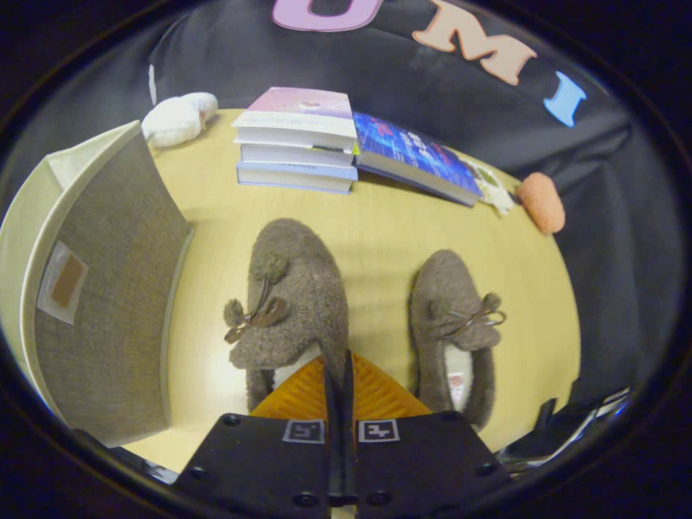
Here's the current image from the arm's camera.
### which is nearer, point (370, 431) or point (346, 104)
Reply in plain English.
Point (370, 431) is closer.

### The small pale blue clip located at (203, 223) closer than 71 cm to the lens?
This photo doesn't show any small pale blue clip.

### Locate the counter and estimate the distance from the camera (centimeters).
(380, 223), 31.4 cm

